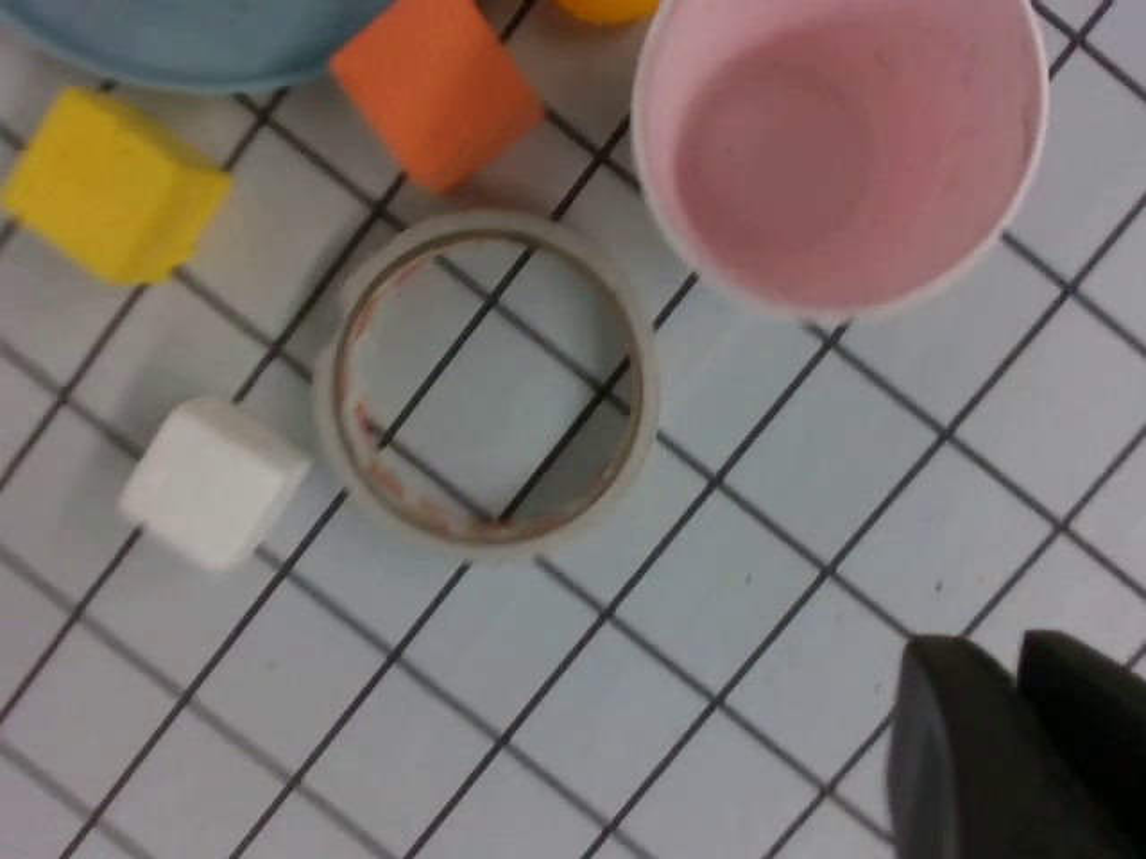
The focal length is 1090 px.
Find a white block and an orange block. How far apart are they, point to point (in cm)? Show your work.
White block: pixel (212, 484), depth ≈ 29.3 cm
Orange block: pixel (437, 81), depth ≈ 27.4 cm
Difference in the image plane ≈ 12.0 cm
Depth difference = 29.3 − 27.4 = 1.9 cm
Distance = √(difference in the image plane² + depth difference²) = √(12.0² + 1.9²) = 12.1 cm
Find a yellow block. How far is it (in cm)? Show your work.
Pixel: (110, 178)
Opposite edges: (67, 257), (160, 126)
Apparent size = √((160 − 67)² + (257 − 126)²) = 161 px
Real size ≈ 4.5 cm
Distance from the camera = focal length × real size / apparent size = 1090 × 4.5 / 161 = 30.5 cm
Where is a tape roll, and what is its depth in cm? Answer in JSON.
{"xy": [486, 385], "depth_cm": 31.1}
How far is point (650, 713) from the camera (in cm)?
31.5
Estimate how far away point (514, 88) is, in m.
0.273
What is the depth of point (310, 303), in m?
0.314
